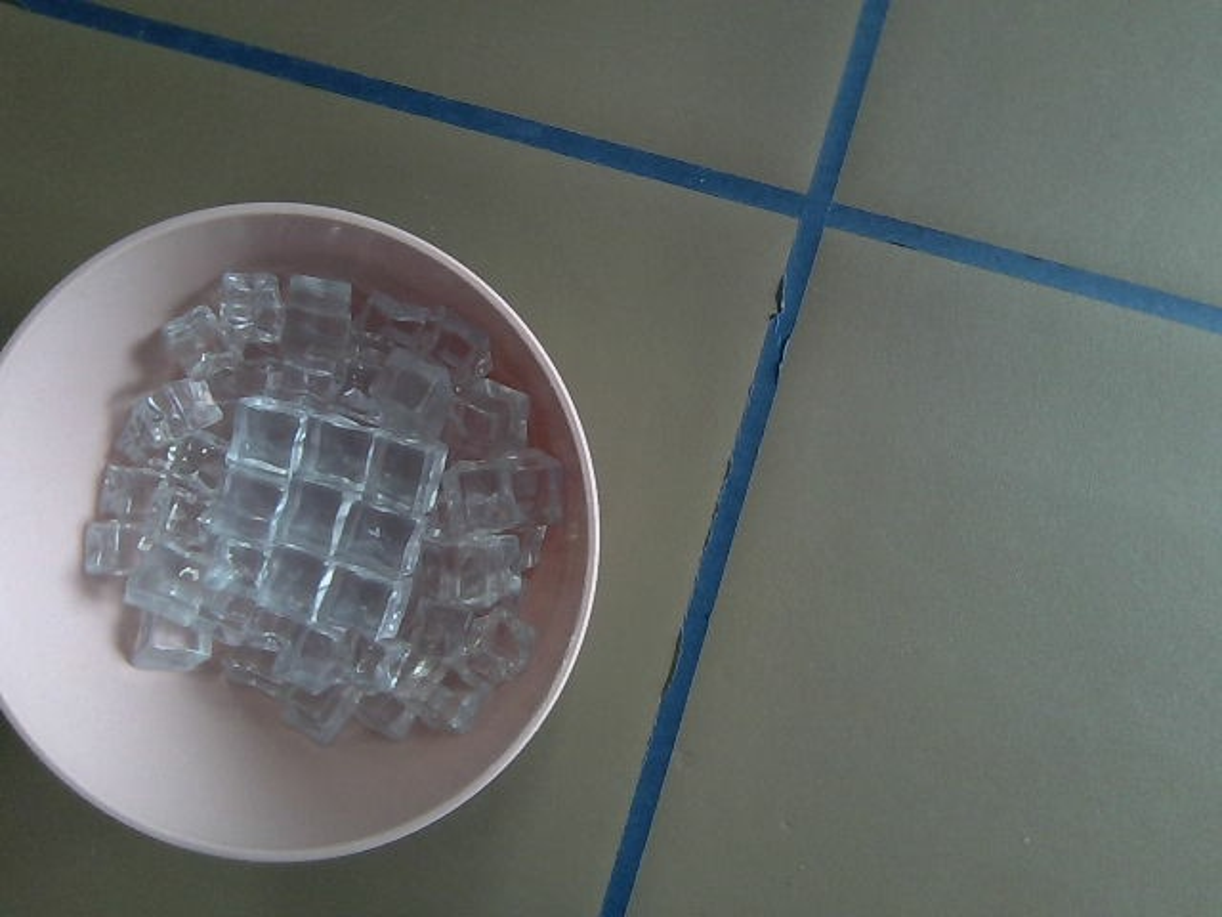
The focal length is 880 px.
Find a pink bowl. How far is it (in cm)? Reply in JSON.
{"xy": [184, 755], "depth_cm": 30.8}
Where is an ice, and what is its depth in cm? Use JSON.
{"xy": [172, 648], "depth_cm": 32.1}
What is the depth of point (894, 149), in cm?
35.3
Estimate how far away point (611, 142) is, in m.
0.357
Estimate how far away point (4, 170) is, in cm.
36.7
